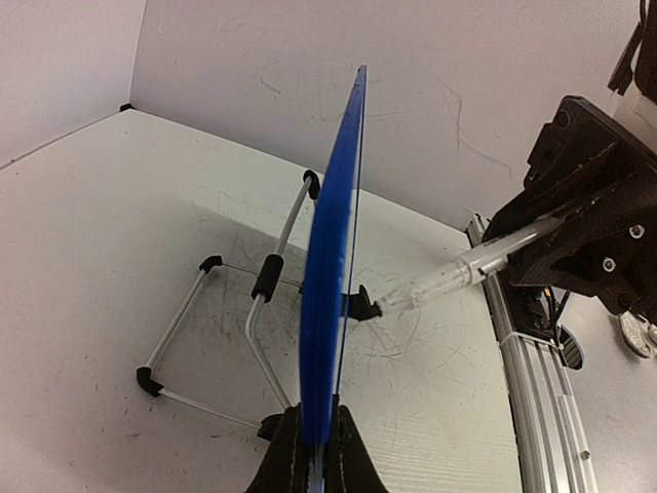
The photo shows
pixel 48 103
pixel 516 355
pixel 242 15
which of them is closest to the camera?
pixel 516 355

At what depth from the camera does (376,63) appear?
1.730 ft

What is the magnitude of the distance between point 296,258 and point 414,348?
166mm

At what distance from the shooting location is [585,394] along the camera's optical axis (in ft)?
1.111

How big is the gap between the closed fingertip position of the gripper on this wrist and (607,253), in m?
0.131

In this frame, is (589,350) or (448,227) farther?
(448,227)

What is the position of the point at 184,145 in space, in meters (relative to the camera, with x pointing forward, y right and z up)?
(0.538, -0.225, 0.157)

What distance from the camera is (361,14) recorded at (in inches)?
19.28

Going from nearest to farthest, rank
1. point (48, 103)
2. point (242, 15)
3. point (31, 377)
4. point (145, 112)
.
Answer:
point (31, 377), point (48, 103), point (242, 15), point (145, 112)

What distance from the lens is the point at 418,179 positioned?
615 millimetres

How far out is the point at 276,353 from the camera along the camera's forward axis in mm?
289

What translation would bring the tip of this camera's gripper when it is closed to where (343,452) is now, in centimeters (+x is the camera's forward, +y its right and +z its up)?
(-2.6, 0.5, 0.5)

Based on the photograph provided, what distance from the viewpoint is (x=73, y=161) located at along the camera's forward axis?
1.336ft

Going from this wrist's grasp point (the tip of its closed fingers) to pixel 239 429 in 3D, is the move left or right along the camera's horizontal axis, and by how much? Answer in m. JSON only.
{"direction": "left", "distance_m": 0.058}

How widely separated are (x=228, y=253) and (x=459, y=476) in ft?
1.038

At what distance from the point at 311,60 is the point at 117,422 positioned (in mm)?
572

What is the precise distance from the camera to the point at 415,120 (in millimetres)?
565

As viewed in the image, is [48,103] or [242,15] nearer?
[48,103]

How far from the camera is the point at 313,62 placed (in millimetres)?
546

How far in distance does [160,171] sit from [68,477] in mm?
403

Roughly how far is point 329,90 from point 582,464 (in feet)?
2.126

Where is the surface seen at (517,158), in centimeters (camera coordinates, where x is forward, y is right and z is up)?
(55.9, 36.3, 14.9)

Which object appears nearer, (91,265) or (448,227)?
(91,265)

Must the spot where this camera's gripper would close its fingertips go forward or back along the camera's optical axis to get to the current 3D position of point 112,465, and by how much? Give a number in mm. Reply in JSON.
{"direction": "forward", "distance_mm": 73}

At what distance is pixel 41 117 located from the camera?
413mm

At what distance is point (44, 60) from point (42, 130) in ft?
0.387

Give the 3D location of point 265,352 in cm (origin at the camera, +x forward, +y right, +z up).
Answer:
(28.7, -4.6, -9.6)
